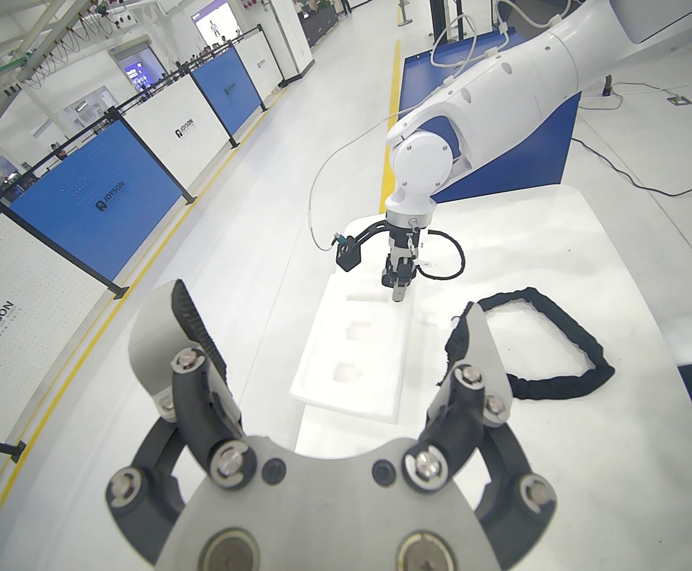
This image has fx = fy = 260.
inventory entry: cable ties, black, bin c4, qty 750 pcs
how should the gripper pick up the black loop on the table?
pinch one section of the loop between the fingers and lift it slowly so it doesn't snag.
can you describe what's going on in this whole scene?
a gripper is held open over a white table, and a white robot arm across from it is reaching down to a white slab with shallow recesses. a black fabric-covered loop lies on the table to the right. behind it there's a pale floor with yellow lines and a row of blue and white barrier panels.
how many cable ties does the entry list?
750 pcs
Does the camera see the blue panel at x=104, y=206 from a shorter distance than the white panel at x=184, y=130? (yes/no)
Yes.
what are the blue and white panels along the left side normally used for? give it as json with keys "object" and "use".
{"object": "barrier panels", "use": "fencing off an area to keep people out of it"}
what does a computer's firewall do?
filters network traffic
Find the depth of the spot at x=363, y=33.
5.43 m.
